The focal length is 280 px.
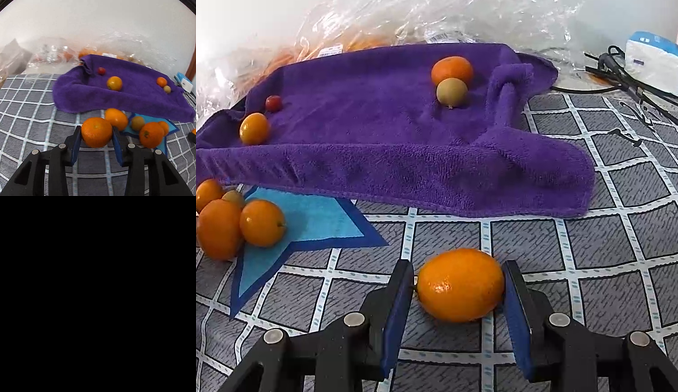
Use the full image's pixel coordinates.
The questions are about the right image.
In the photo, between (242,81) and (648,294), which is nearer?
(648,294)

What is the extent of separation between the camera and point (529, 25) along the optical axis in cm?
31.8

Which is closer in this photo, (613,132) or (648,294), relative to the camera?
(648,294)

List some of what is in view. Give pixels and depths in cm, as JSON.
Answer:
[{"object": "oval orange fruit", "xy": [460, 285], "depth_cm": 10.1}]

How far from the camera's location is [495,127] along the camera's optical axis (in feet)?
0.514

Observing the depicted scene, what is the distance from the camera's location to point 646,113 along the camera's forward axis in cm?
21.3

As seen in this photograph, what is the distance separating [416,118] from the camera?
220 millimetres

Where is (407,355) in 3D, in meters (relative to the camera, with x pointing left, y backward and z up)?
(0.014, -0.105, -0.069)

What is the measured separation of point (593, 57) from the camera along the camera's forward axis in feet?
1.036

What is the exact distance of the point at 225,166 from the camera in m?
0.192

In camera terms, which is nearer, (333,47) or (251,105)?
(251,105)

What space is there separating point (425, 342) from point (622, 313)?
93mm

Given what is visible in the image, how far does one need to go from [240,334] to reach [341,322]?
0.326ft

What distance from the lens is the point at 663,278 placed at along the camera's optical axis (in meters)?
0.102

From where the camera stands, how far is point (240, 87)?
0.319 metres

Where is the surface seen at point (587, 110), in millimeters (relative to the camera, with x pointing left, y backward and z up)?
(-133, -212, 77)

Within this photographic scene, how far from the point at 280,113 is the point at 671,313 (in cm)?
39.3

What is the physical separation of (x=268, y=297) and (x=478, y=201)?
0.444 feet
